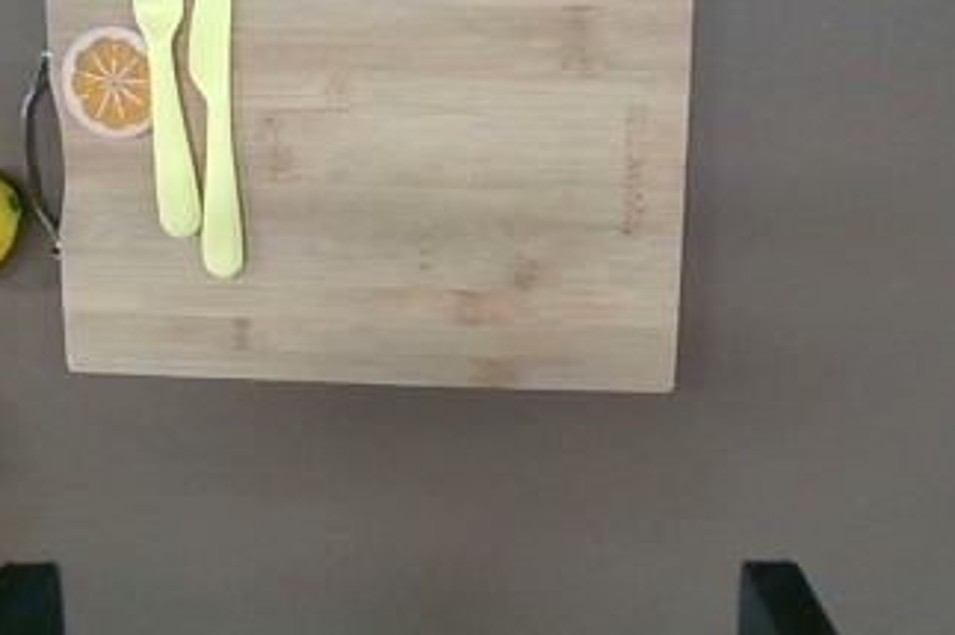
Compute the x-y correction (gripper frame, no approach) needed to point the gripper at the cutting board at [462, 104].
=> 0.003 metres right, 0.050 metres up
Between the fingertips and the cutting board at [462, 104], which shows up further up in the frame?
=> the cutting board at [462, 104]
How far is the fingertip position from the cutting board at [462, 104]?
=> approximately 0.426 metres
